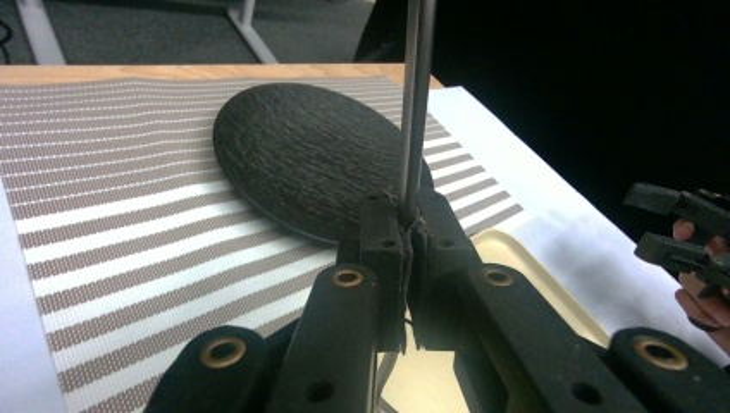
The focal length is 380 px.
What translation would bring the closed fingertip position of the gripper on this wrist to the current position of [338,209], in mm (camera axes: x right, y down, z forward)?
(-33, -6, 207)

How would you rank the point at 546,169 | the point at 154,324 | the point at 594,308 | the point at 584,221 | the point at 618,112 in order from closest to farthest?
the point at 154,324 → the point at 594,308 → the point at 584,221 → the point at 546,169 → the point at 618,112

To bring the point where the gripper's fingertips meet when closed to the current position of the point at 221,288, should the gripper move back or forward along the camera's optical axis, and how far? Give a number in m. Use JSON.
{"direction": "forward", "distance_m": 0.131}

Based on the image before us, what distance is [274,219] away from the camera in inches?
11.76

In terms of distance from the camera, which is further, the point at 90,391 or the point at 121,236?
the point at 121,236

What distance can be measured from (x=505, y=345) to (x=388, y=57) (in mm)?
1599

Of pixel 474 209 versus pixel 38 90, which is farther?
pixel 474 209

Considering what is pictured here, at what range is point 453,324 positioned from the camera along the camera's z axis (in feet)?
0.28

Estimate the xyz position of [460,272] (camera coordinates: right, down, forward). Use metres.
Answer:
(0.020, 0.014, 0.079)

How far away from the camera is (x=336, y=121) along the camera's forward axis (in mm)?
398

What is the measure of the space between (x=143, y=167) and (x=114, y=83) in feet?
0.38

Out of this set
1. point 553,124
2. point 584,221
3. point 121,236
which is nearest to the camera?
point 121,236

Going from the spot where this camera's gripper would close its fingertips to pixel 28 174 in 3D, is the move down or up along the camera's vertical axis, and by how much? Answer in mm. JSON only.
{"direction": "up", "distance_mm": 29}

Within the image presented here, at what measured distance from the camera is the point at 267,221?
295 mm

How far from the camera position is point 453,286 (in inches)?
3.21

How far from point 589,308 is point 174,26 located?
69.17 inches

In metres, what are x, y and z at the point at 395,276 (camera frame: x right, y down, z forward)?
(0.007, 0.015, 0.082)

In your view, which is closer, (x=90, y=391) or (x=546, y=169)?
(x=90, y=391)

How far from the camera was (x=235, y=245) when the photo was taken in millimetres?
269

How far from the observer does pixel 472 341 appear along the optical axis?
0.244ft

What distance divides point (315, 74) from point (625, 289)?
18.41 inches

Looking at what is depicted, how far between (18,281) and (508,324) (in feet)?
0.84

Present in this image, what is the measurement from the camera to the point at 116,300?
0.22 metres

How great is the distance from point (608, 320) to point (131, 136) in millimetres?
478

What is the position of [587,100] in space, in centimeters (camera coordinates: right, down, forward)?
(55.8, -26.7, 93.1)

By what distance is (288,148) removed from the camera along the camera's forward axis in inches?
13.59

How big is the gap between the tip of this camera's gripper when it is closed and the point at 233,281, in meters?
0.17
